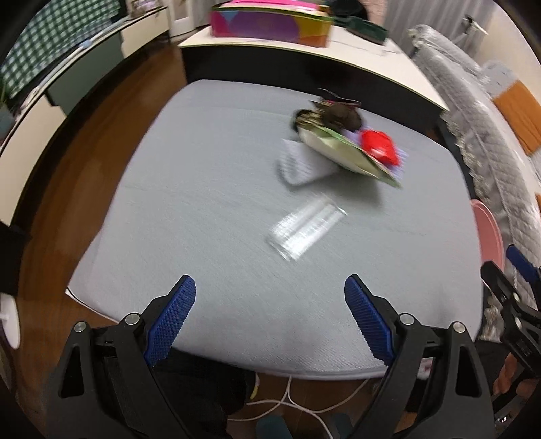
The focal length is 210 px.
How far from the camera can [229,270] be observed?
228mm

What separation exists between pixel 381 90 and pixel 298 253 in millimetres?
353

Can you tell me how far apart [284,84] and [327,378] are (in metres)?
0.488

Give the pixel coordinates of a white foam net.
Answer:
(299, 165)

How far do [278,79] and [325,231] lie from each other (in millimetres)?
309

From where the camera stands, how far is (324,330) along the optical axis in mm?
210

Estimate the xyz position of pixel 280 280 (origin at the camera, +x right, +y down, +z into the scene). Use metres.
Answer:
(0.011, 0.068, 0.229)

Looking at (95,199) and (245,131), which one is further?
(95,199)

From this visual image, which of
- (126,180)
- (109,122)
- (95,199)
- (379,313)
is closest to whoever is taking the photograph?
(379,313)

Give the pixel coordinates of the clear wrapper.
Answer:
(305, 227)

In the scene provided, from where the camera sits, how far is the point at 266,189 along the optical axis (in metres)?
0.271

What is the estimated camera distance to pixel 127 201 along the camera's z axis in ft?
0.815

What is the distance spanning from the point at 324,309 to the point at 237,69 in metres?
0.438

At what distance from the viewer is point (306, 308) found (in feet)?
0.717

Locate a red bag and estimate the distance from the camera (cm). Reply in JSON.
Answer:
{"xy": [378, 146], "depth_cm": 27.4}

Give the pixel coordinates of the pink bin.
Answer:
(488, 233)

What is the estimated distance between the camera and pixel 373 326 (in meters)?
0.074

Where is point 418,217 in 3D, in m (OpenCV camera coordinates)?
(0.240, -0.005, 0.277)

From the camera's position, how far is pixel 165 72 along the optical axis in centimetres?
91.3

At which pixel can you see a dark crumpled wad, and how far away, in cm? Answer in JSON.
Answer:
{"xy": [334, 115], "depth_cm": 24.7}

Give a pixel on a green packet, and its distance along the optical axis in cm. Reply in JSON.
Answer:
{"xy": [351, 152], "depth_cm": 22.3}

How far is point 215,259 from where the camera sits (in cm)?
23.2

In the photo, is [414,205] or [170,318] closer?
[170,318]
